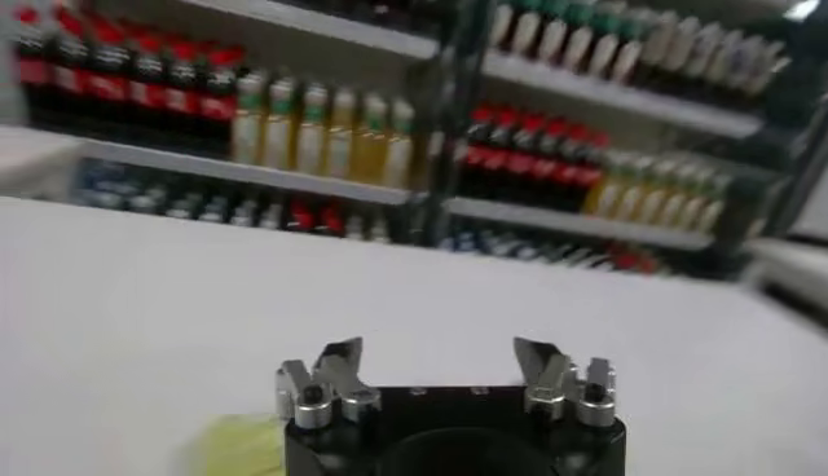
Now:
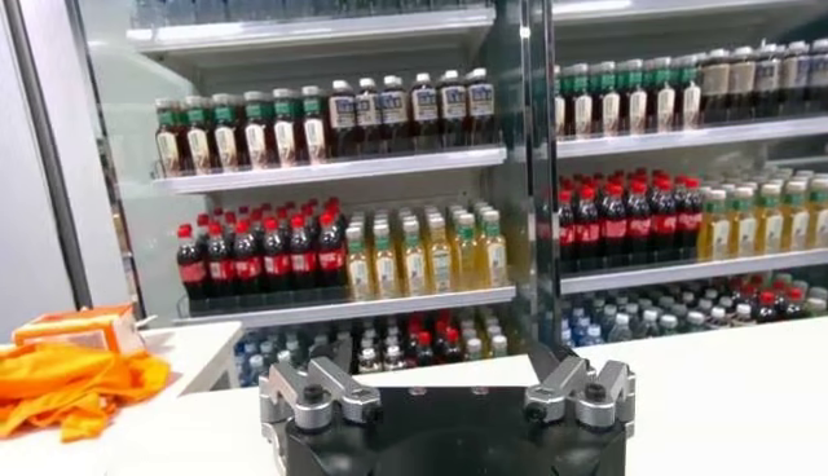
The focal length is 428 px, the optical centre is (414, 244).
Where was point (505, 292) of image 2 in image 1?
[397, 196]
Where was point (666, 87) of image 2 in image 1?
[610, 36]
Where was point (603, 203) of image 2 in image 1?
[515, 135]
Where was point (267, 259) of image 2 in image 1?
[136, 84]
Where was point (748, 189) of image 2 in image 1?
[644, 163]
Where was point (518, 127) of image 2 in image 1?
[454, 26]
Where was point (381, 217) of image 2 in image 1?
[287, 80]
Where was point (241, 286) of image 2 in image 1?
[99, 107]
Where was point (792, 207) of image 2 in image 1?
[673, 189]
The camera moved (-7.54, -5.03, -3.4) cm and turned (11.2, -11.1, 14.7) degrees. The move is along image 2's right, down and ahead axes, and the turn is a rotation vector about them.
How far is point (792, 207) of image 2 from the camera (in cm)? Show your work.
In image 1: (673, 189)
Lens distortion: small
With the camera's turn undone = (673, 189) rotated by (-11.2, 11.1, -14.7) degrees = (778, 187)
Parallax in y = 187 − 207 = -20 px
Pixels from centre = 187 − 244 = -57 px
Depth = (focal length × move down − pixels from centre × move ahead) ÷ parallax = (428 × (-5.03) − (-57) × (-3.4)) ÷ (-20) = (-2152.84 − 193.8) ÷ (-20) = -2346.64 ÷ (-20) = 117.3 cm
